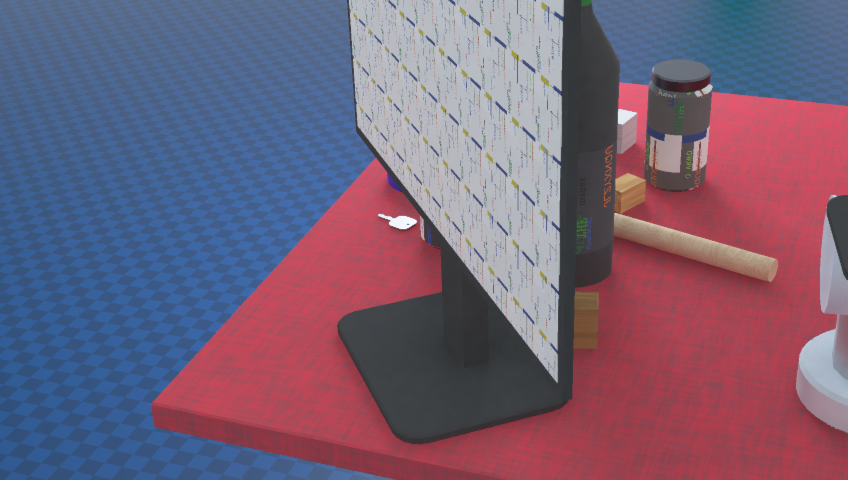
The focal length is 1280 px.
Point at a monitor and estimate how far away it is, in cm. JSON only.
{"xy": [487, 200], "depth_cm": 101.6}
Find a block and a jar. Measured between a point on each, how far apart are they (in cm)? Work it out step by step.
Block: at (629, 192), depth: about 147.3 cm
Jar: at (678, 125), depth: about 146.9 cm
Difference across the image: about 9.4 cm
Depth difference = 147.3 - 146.9 = 0.4 cm
Distance = sqrt(difference across the image^2 + depth difference^2) = sqrt(9.4^2 + 0.4^2) = 9.4 cm
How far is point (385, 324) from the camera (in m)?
1.27
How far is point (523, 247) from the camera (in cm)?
96.0
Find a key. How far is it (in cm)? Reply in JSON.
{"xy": [399, 222], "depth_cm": 147.1}
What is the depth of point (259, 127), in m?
3.21
